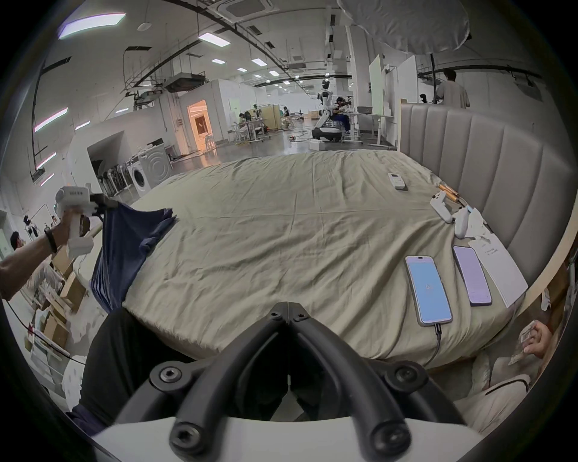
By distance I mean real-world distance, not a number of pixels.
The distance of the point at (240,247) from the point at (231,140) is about 280 inches.
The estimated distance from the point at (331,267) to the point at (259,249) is 6 inches.
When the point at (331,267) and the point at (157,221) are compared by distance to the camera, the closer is the point at (331,267).
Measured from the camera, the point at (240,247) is 16 inches away.
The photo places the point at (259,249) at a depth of 15 inches.
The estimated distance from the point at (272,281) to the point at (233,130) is 290 inches.
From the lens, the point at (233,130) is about 233 inches away.
